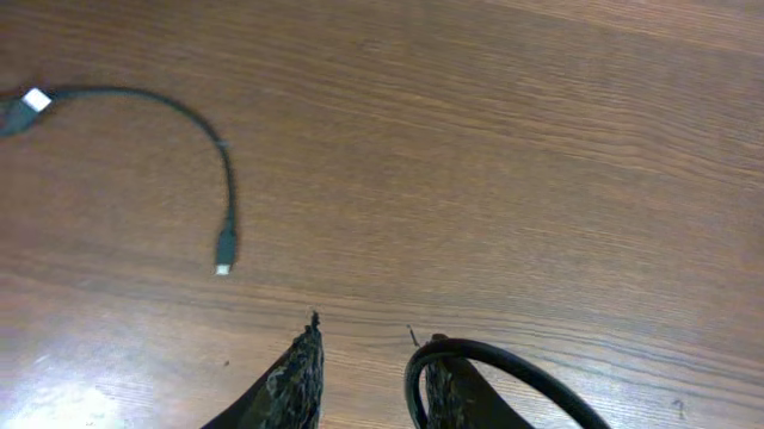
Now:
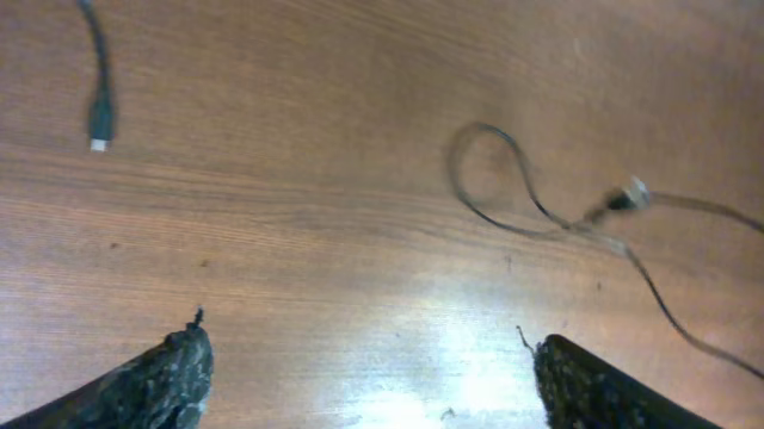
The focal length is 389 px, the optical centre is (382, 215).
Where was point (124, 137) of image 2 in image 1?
[244, 260]
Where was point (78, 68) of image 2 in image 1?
[211, 200]
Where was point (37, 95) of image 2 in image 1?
[179, 226]
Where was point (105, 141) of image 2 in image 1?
[228, 264]
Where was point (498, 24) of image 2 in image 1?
[644, 111]
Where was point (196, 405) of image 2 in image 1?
on the gripper
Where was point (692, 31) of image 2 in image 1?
out of view
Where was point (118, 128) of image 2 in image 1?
[239, 252]
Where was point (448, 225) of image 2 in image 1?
[586, 355]
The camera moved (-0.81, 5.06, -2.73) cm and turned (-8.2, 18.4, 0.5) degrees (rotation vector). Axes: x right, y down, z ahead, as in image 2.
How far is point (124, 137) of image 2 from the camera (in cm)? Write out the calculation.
Same point in image 1: (244, 260)
Lens distortion: small
Without the rotation = (244, 260) rotated by (8.2, -18.4, -0.5) degrees = (81, 209)
Parallax in y = 209 - 137 = 72 px
Pixels from centre = 209 - 215 = -6 px
Depth = (focal length * move down - pixels from centre * move ahead) / parallax = (389 * 5.06 - (-6) * (-2.73)) / 72 = (1968.34 - 16.38) / 72 = 1951.96 / 72 = 27.1 cm
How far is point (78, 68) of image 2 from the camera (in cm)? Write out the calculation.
Same point in image 1: (211, 200)
Lens distortion: small
Without the rotation = (211, 200) rotated by (8.2, -18.4, -0.5) degrees = (24, 135)
Parallax in y = 135 - 68 = 67 px
Pixels from centre = 135 - 215 = -80 px
Depth = (focal length * move down - pixels from centre * move ahead) / parallax = (389 * 5.06 - (-80) * (-2.73)) / 67 = (1968.34 - 218.4) / 67 = 1749.94 / 67 = 26.1 cm
